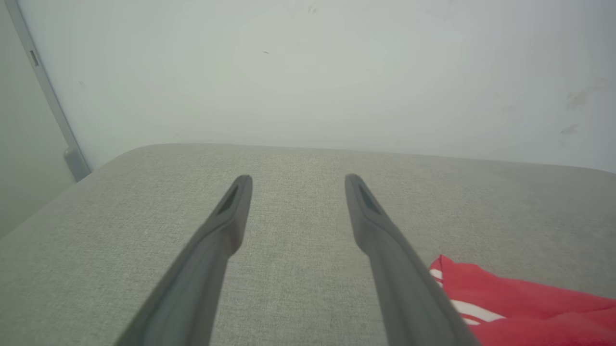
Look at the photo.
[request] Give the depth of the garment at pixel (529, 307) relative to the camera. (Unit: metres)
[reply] 0.196 m.
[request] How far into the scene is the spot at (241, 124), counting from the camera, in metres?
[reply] 0.670 m.
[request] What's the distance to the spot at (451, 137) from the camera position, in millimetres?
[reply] 665 mm.
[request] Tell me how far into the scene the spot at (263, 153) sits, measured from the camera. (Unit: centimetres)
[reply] 46.2 cm.
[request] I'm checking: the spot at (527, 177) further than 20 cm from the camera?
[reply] Yes.
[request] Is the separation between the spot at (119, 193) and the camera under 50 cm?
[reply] Yes.
